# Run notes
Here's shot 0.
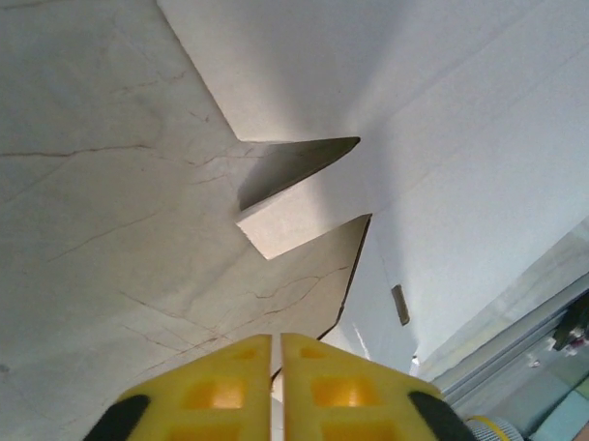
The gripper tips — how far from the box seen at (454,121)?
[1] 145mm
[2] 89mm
[2] 89mm

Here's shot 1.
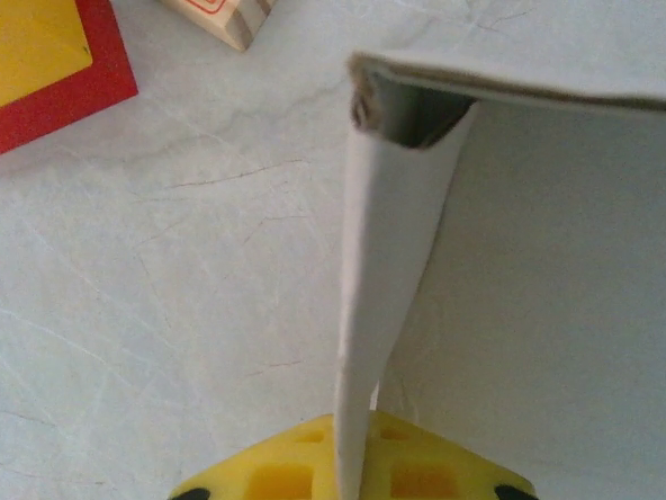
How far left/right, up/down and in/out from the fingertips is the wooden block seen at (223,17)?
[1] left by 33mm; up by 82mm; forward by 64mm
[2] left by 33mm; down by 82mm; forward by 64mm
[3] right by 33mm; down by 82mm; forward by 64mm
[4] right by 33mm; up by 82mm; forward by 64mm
[1] left by 33mm; up by 82mm; forward by 64mm

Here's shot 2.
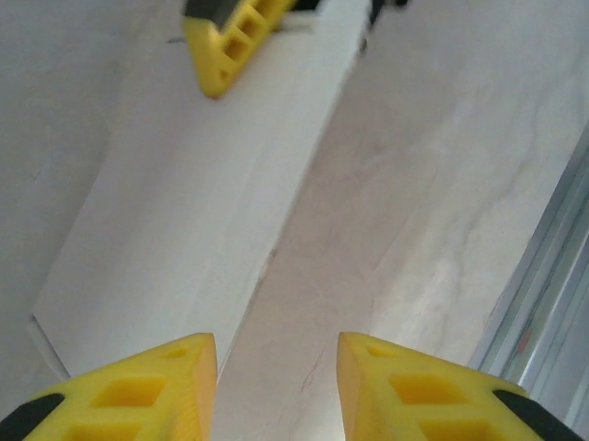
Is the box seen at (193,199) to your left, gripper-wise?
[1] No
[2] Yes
[2] Yes

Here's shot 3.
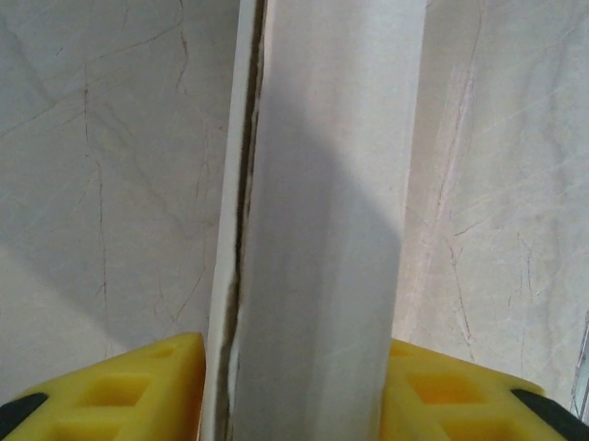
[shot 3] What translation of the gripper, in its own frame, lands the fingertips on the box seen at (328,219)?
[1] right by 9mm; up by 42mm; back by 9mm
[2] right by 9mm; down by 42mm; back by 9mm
[1] right by 9mm; up by 42mm; back by 9mm

